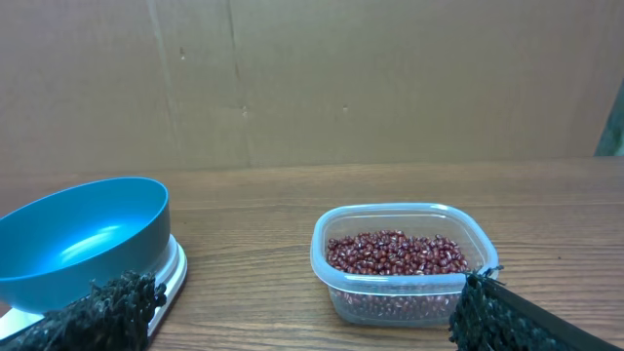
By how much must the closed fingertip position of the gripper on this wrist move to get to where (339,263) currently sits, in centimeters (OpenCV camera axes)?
(2.9, 5.1, 21.0)

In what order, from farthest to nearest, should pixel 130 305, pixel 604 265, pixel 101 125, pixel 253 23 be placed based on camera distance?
pixel 101 125, pixel 253 23, pixel 604 265, pixel 130 305

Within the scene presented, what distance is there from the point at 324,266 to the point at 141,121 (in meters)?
0.527

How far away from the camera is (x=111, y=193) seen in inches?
14.93

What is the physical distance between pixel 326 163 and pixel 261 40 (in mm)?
254

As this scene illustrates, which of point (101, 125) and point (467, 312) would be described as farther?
point (101, 125)

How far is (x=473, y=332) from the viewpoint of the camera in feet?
0.288

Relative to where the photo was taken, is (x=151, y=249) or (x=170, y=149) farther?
(x=170, y=149)

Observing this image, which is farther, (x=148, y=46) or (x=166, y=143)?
(x=166, y=143)

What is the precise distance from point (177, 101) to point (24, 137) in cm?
35.3

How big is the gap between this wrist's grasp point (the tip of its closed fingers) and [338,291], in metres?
0.184

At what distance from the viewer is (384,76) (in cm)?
55.4

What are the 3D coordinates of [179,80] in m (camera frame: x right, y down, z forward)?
(-0.239, -0.173, 0.582)

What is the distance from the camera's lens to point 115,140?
64.2 centimetres

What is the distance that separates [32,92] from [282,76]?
0.492 metres

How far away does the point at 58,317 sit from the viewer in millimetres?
63

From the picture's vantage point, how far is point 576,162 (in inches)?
22.31

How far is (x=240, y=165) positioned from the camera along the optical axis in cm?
64.6

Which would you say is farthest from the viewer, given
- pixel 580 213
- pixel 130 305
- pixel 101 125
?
pixel 101 125

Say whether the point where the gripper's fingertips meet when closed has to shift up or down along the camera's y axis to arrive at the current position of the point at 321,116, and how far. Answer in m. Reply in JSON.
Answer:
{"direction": "up", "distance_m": 0.143}

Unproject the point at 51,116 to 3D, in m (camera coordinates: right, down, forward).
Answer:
(-0.519, -0.116, 0.629)

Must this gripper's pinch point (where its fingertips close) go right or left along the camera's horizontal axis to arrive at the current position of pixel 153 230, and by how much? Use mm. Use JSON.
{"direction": "left", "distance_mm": 145}

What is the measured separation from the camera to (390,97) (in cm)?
56.8

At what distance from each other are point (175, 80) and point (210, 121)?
0.094m

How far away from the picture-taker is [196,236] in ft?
1.442

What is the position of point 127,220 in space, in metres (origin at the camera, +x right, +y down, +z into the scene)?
(-0.222, 0.057, 0.383)

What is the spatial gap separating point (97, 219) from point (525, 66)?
68.0 cm
